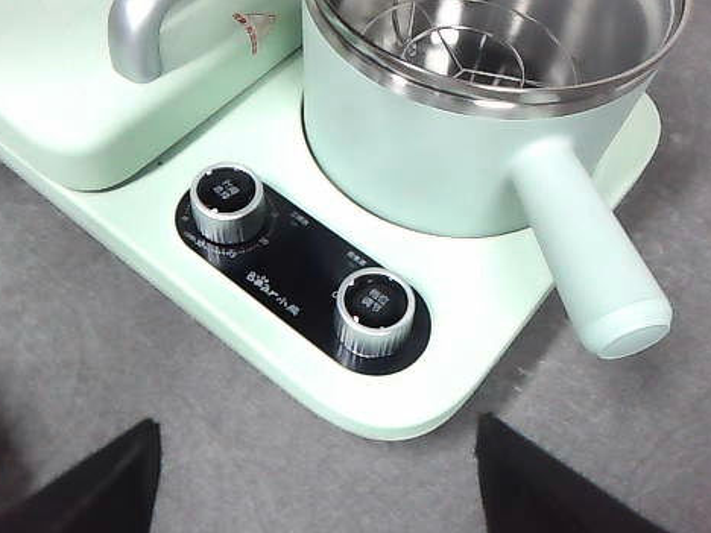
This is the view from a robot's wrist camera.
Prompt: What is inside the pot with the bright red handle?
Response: The pot's handle is pale mint green, not bright red, and there is a wire rack inside the pot.

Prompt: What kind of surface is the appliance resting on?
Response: A plain grey surface

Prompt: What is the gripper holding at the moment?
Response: The gripper isn't holding anything.

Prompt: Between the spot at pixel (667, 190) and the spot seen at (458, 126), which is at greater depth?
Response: The more distant is the spot at pixel (667, 190).

